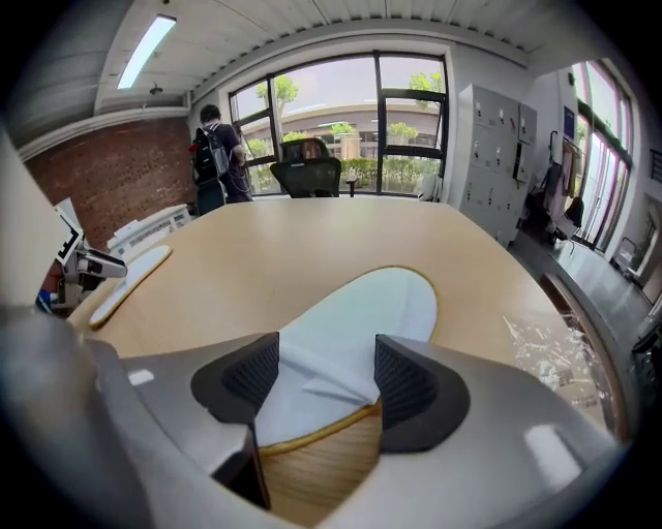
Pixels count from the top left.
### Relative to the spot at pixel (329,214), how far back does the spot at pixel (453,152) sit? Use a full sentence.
The difference in camera distance, the spot at pixel (453,152) minus the spot at pixel (329,214), is 0.99m.

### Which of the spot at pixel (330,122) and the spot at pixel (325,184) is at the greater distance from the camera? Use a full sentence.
Between the spot at pixel (330,122) and the spot at pixel (325,184), the more distant from the lens is the spot at pixel (330,122).

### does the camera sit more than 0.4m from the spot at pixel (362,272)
Nope

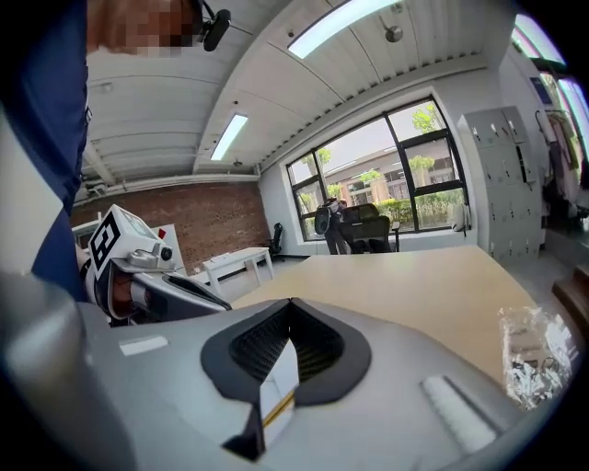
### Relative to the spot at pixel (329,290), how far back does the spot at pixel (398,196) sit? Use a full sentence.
The difference in camera distance, the spot at pixel (398,196) minus the spot at pixel (329,290), is 1.55m.

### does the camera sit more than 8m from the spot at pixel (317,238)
Nope

